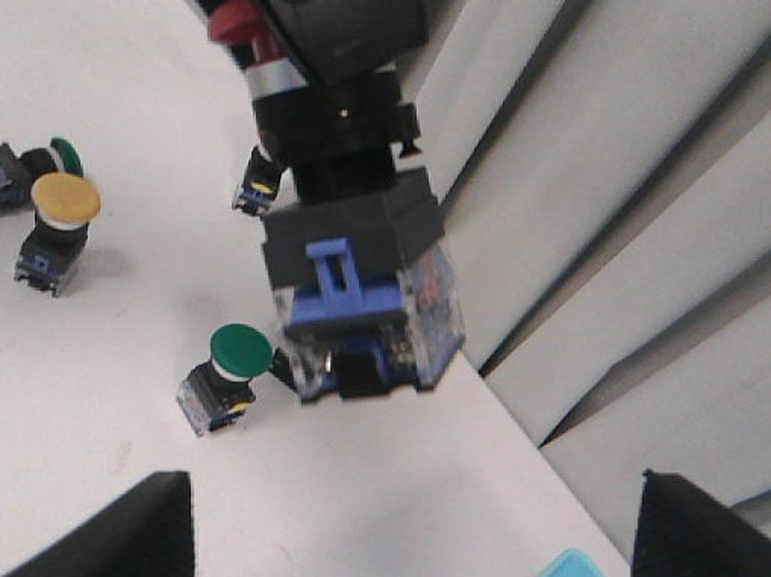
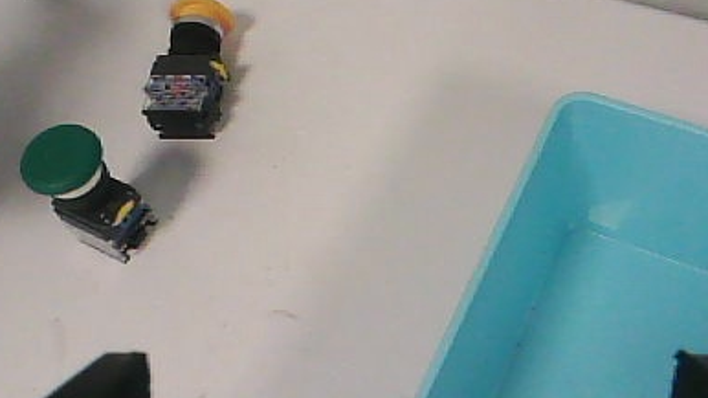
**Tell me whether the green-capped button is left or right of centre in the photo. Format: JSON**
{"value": "left"}

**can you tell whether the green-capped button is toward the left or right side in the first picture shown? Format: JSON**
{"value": "left"}

